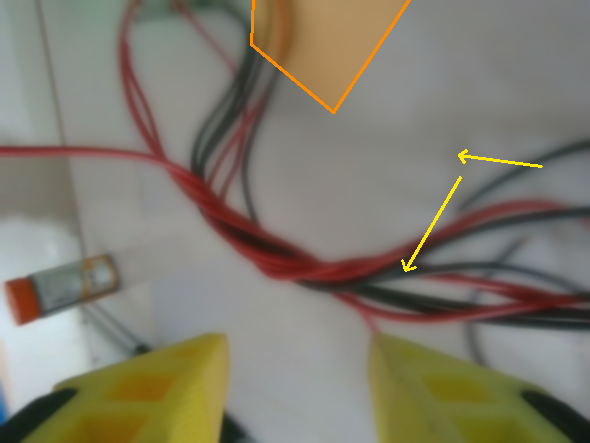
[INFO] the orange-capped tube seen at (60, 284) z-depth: 40.7 centimetres
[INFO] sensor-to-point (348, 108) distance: 18.4 centimetres
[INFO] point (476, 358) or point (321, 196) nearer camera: Point (476, 358)
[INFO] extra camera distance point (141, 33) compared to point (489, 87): 15.6 centimetres
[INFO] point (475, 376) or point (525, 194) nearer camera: Point (475, 376)
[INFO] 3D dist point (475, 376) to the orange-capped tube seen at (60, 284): 45.3 centimetres
